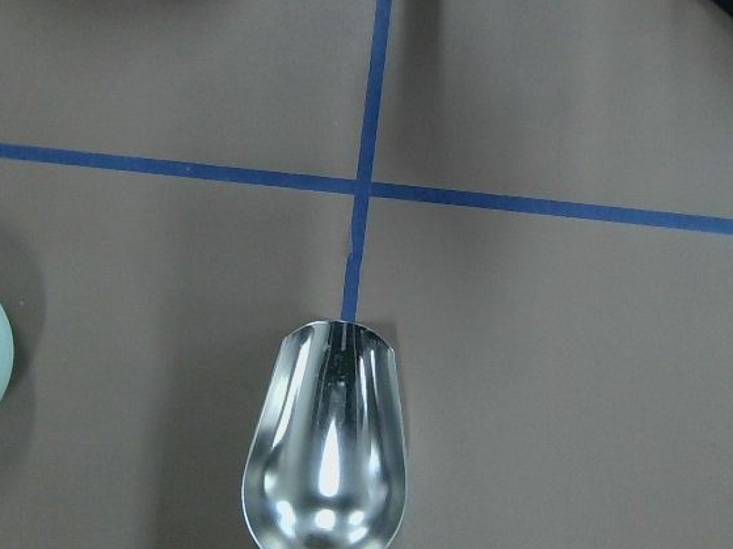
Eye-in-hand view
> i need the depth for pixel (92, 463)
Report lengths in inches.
It's roughly 15.9 in from the lens.
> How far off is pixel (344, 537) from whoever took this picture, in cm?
Roughly 36.4 cm from the viewpoint.
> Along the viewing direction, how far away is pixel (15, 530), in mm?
It's 403 mm away.
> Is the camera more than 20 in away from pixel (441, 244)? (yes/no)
No.
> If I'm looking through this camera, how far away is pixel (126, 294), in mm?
Somewhere near 405 mm.
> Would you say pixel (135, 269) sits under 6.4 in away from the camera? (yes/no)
No.
